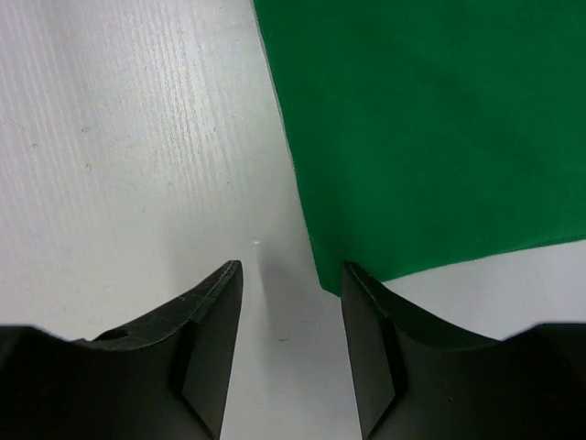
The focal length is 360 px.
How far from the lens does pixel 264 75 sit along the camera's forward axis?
0.519ft

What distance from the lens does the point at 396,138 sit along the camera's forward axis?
0.158 metres

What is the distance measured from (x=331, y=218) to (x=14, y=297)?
167mm

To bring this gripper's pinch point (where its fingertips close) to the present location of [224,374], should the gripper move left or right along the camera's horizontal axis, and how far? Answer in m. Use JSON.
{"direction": "left", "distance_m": 0.021}

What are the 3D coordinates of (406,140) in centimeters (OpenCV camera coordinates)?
(5.1, -3.4, 15.8)

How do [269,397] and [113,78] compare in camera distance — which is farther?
[269,397]

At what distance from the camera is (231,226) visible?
172 mm

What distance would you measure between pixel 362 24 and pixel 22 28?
0.488ft

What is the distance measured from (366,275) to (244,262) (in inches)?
2.81

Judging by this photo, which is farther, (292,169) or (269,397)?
(269,397)

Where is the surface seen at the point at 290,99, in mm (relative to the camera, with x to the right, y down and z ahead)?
(0, -52, 158)

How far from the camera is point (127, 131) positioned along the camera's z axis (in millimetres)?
165

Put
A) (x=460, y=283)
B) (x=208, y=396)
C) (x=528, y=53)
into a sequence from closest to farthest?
(x=208, y=396)
(x=528, y=53)
(x=460, y=283)

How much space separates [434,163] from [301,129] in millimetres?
61

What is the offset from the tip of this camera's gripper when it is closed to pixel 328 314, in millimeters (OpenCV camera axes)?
(19, 27, 30)

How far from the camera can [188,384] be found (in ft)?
0.253

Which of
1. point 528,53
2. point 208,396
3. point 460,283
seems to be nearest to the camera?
point 208,396

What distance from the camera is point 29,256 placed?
179mm

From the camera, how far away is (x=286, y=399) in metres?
0.189

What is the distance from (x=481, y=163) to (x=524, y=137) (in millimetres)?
21

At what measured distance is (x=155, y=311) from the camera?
92 mm

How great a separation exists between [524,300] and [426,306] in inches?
1.87

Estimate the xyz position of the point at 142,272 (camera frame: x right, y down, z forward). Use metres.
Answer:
(-0.073, 0.027, 0.178)

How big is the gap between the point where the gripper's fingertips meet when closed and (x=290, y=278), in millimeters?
28

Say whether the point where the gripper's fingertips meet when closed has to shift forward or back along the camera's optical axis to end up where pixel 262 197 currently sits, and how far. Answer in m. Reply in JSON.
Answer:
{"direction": "forward", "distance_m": 0.020}

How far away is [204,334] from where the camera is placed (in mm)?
91

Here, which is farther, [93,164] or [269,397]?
[269,397]
